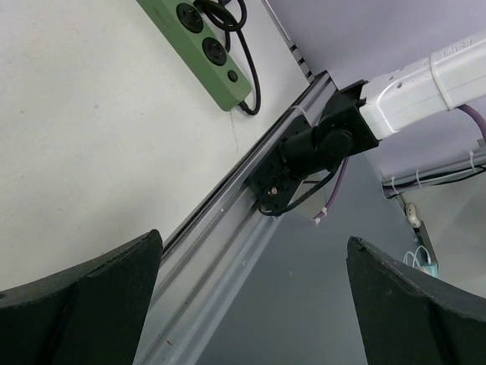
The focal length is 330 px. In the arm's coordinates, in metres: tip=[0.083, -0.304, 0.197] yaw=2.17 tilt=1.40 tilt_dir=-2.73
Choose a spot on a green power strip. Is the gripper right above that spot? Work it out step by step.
Green power strip: at (176, 17)
Where the gripper would land: (93, 287)
Gap right in the picture ≈ 0.006 m
Gap up in the picture ≈ 0.298 m
Picture right, in the arm's axes = (cos(yaw), sin(yaw)) = (cos(2.17), sin(2.17)) = (-0.564, 0.826)
Picture up, in the arm's axes = (-sin(yaw), cos(yaw)) = (-0.826, -0.564)
Move = gap right * picture right + gap up * picture up = 0.006 * (-0.564, 0.826) + 0.298 * (-0.826, -0.564) = (-0.250, -0.163) m
New position = tip + move = (0.083, -0.304) + (-0.250, -0.163) = (-0.167, -0.467) m
Distance to move = sqrt((-0.250)^2 + (-0.163)^2) = 0.298 m
Lined up (within 0.02 m)? 0.298 >= 0.02, so no
